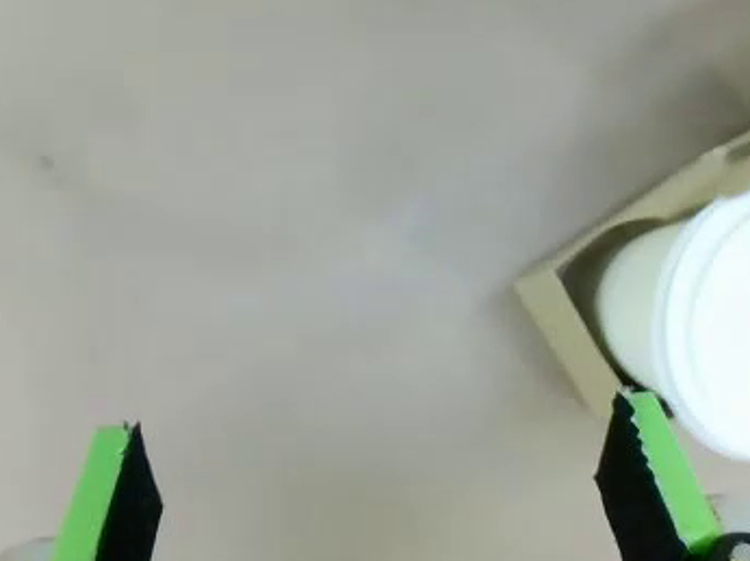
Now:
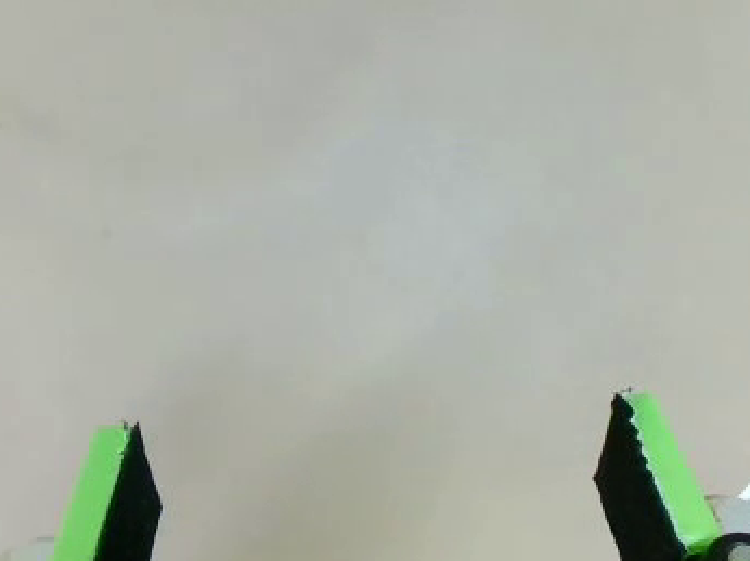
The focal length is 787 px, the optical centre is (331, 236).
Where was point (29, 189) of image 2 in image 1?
[81, 237]
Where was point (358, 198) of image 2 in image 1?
[384, 307]
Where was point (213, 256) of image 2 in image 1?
[236, 335]
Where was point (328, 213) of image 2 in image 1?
[352, 316]
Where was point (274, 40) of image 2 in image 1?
[333, 138]
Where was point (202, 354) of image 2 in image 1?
[209, 423]
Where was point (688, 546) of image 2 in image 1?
on the gripper
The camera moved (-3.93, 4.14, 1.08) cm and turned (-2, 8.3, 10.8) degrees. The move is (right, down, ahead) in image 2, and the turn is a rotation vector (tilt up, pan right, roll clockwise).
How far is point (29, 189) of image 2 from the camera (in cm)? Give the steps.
In image 1: (81, 237)
Lens distortion: too large to triangulate
Depth by eye ≈ 37.9 cm
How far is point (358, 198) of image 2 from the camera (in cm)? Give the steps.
In image 1: (384, 307)
Lens distortion: small
Corrected for the turn = (384, 307) rotated by (2, -8.3, -10.8) degrees = (280, 279)
Shift in y = 279 − 198 = 81 px
Pixels from centre = 279 − 236 = 43 px
Depth = (focal length × move down − pixels from centre × move ahead) / shift = (787 × 4.14 − 43 × 1.08) / 81 = (3258.18 − 46.44) / 81 = 3211.74 / 81 = 39.7 cm
